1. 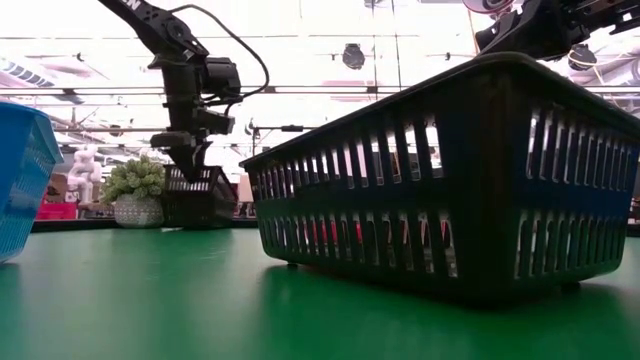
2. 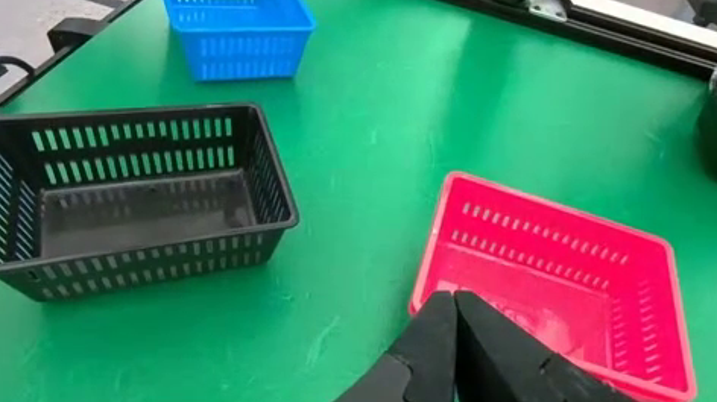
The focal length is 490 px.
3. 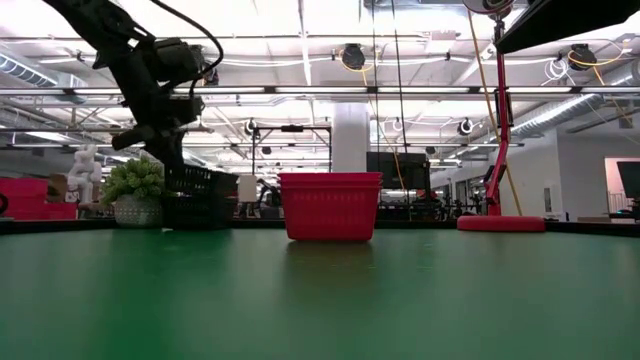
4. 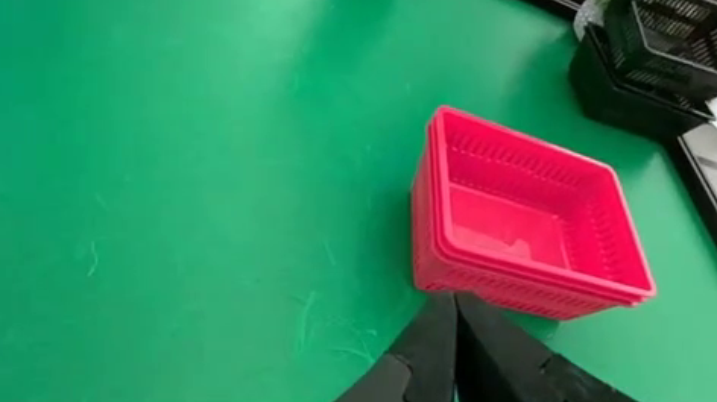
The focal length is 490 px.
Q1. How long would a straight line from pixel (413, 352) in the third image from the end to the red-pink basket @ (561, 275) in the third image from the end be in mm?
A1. 295mm

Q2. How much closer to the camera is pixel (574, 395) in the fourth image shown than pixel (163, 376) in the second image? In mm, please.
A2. 207mm

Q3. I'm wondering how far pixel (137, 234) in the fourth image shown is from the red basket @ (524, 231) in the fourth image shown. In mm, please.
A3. 262mm

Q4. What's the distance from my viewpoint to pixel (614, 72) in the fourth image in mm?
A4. 494mm

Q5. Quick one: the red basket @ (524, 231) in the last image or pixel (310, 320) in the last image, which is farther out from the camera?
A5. the red basket @ (524, 231) in the last image

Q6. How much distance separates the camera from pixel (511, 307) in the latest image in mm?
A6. 324mm

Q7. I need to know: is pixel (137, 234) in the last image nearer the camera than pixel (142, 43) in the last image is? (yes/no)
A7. yes

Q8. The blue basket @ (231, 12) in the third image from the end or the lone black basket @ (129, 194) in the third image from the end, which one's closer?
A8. the lone black basket

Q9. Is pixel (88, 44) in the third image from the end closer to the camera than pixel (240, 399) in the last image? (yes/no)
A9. no

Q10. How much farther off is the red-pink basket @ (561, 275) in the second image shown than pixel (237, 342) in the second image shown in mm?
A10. 50mm

